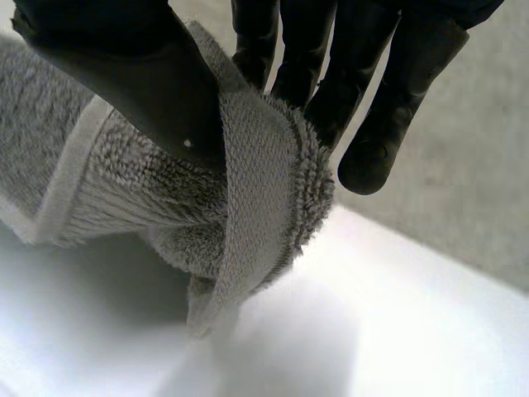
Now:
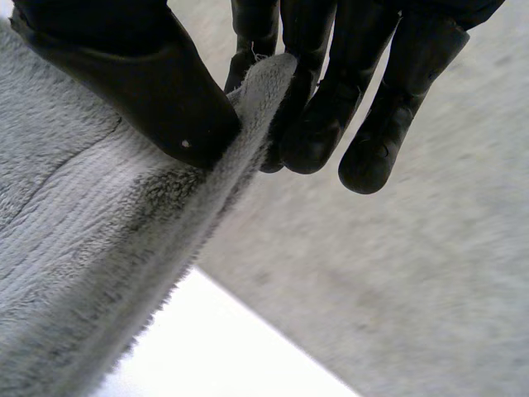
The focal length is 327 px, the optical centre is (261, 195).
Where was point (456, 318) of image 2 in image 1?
out of view
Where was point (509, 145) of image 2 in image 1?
out of view
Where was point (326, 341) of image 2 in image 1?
[392, 204]
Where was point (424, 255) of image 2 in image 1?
[497, 88]
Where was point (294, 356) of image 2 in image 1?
[362, 222]
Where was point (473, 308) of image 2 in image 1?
out of view
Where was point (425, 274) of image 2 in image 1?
[499, 108]
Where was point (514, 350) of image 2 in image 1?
out of view
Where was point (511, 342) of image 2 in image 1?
out of view
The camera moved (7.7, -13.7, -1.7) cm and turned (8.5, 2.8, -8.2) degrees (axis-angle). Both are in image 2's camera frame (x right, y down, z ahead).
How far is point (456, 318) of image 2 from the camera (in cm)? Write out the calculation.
In image 1: out of view, so can't triangulate
Depth ≈ 52.2 cm
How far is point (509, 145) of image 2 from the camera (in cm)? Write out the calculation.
In image 1: out of view, so can't triangulate
Depth ≈ 49.4 cm
